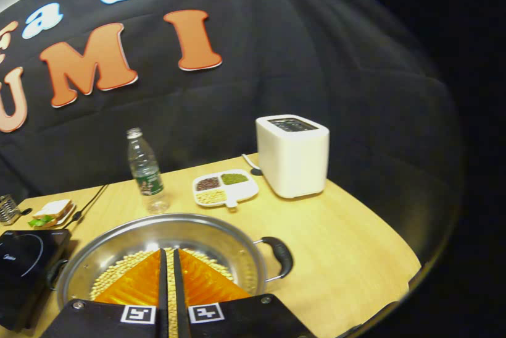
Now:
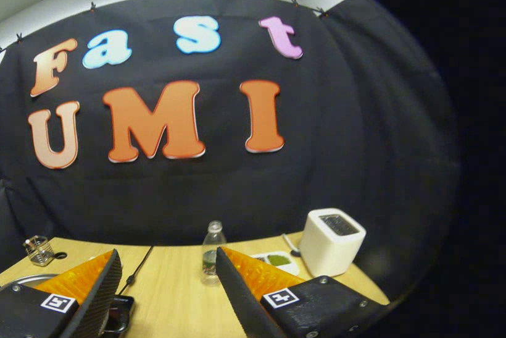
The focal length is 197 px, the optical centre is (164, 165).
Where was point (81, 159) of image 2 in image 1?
[31, 114]
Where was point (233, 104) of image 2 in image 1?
[160, 34]
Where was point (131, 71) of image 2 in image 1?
[63, 29]
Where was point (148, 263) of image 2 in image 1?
[100, 199]
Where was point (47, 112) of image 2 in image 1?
out of view
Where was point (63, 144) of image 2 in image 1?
[14, 106]
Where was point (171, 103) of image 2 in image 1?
[98, 43]
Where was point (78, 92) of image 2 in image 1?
[20, 60]
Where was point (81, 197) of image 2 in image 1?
[39, 150]
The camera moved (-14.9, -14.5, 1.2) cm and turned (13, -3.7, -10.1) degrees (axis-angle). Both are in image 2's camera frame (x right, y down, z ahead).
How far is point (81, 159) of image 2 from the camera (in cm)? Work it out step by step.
Match in image 1: (31, 114)
Lens distortion: too large to triangulate
Depth: about 75.0 cm
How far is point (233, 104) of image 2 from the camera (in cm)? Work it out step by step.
Match in image 1: (160, 34)
Lens distortion: too large to triangulate
Depth: about 66.2 cm
